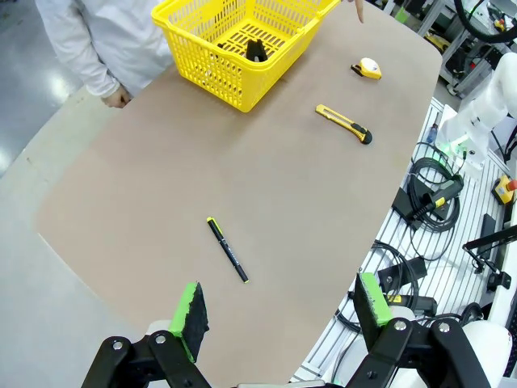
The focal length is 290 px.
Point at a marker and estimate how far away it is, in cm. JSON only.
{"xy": [212, 224], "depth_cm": 51.9}
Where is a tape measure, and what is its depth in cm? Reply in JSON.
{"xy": [368, 69], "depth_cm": 68.3}
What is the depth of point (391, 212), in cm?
75.5
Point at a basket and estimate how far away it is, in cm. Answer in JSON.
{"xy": [208, 32], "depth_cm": 59.6}
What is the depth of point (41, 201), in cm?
136.7
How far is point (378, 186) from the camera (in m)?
0.605
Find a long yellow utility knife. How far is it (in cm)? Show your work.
Location: (359, 131)
Opposite edges: (318, 105), (371, 140)
Size in the image = √((371 − 318)² + (140 − 105)²) = 64 px
Actual size ≈ 14.4 cm
Depth = focal length × actual size / size in the image = 290 × 14.4 / 64 = 65.2 cm
